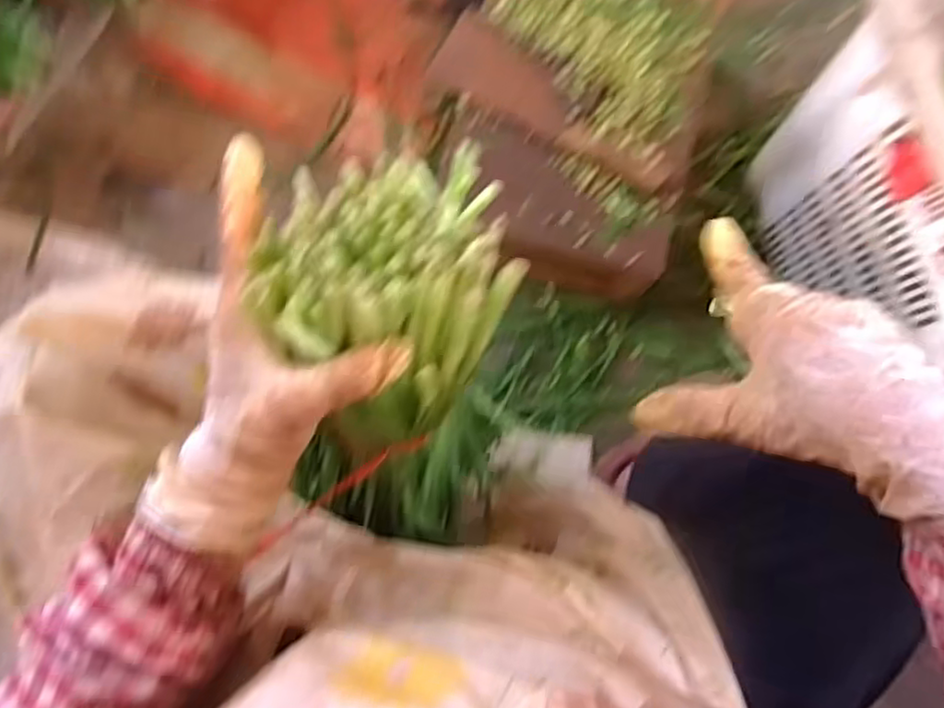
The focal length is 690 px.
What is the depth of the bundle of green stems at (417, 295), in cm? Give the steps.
Opposite edges: (410, 147), (412, 516)
Real size ~ 21.2 cm
Size in pixels = sqrt((412 - 410)**2 + (516 - 147)**2) = 369 px
Depth = focal length * real size / size in pixels = 690 * 21.2 / 369 = 39.6 cm
